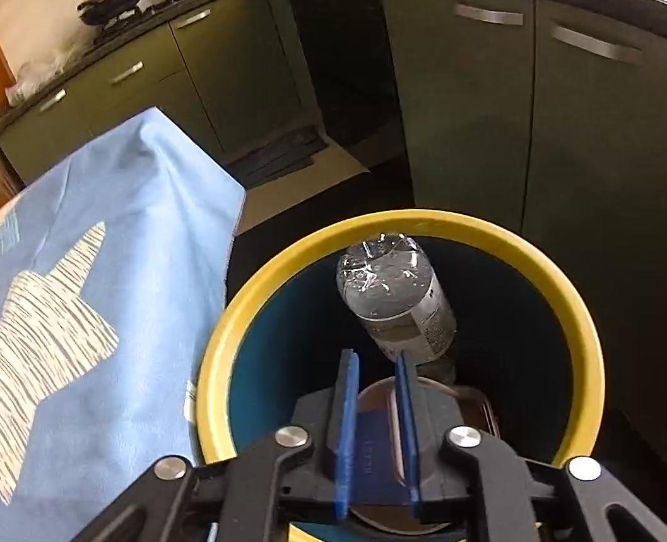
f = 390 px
### does the spot at pixel 82,43 sit closer to the lens than the spot at pixel 527,85 does
(yes/no)
No.

### Give me the depth of the spot at pixel 153,29. Use a full sentence.
The spot at pixel 153,29 has a depth from the camera of 116.9 cm.

### For this image, determine the depth of the spot at pixel 254,460. Use a full sentence.
From where the picture was taken, the spot at pixel 254,460 is about 7.1 cm away.

### the camera and the spot at pixel 145,257 less than 13 cm apart? (yes/no)
No.

### Say whether the spot at pixel 453,26 is located less than 100 cm from the camera that shot this. (yes/no)
Yes.

